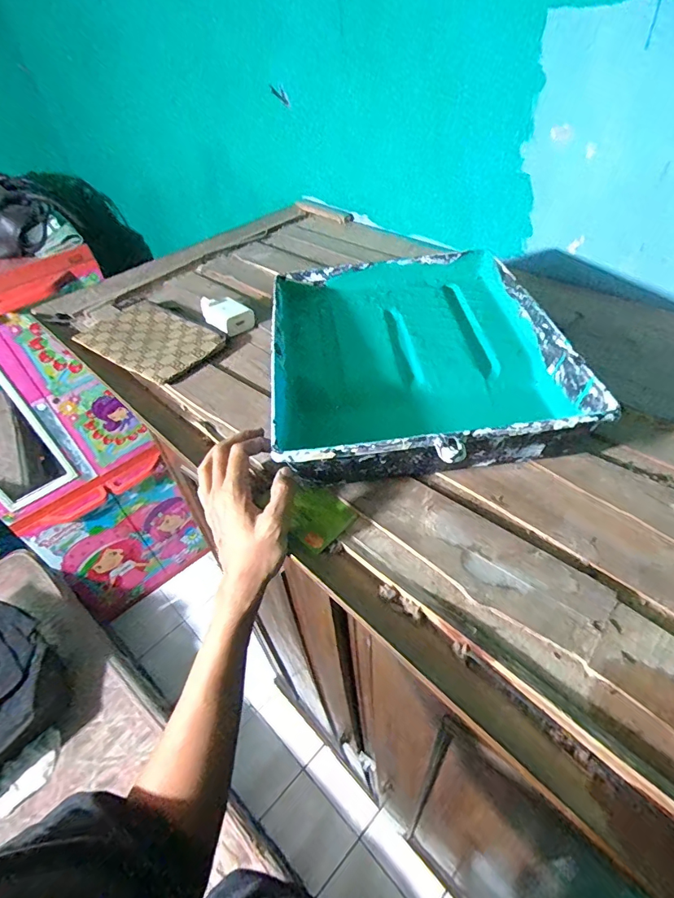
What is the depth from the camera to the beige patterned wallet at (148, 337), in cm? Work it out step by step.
Edge pixels: (72, 338), (226, 342)
Physical size parallel to the image plane ≈ 21.6 cm
Size in pixels = √((226 − 72)² + (342 − 338)²) = 154 px
Focal length ≈ 460 px
Depth = focal length × physical size ÷ size in pixels = 460 × 21.6 ÷ 154 = 64.5 cm
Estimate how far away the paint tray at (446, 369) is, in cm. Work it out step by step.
Edge pixels: (272, 447), (620, 406)
Physical size parallel to the image plane ≈ 39.0 cm
Size in pixels = √((620 − 272)² + (447 − 406)²) = 350 px
Depth = focal length × physical size ÷ size in pixels = 460 × 39.0 ÷ 350 = 51.3 cm
